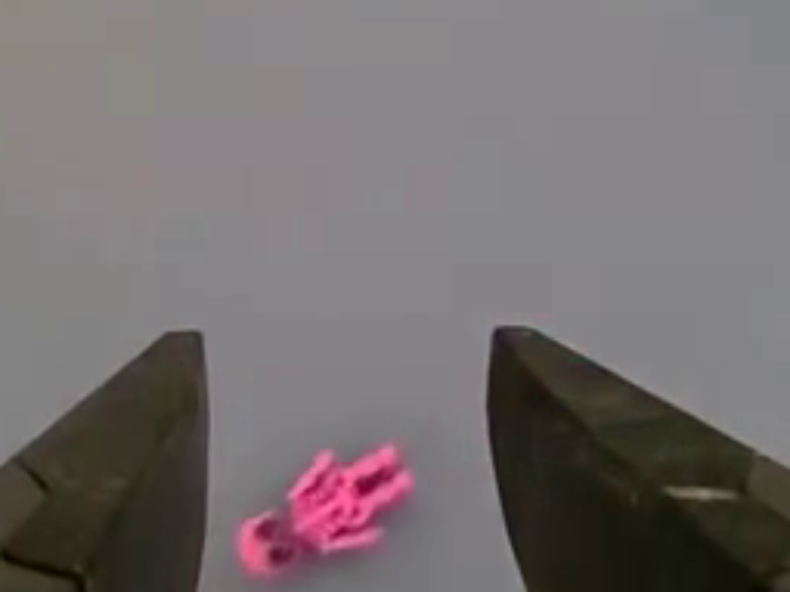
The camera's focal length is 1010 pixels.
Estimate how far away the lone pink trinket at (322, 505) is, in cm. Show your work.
Real size ≈ 3.5 cm
Edges: (236, 533), (413, 477)
Apparent size = sqrt((413 - 236)^2 + (533 - 477)^2) = 186 px
Distance from the camera = focal length * real size / apparent size = 1010 * 3.5 / 186 = 19.0 cm
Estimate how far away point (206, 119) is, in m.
0.221
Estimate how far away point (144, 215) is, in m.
0.214
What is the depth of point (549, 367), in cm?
9.4
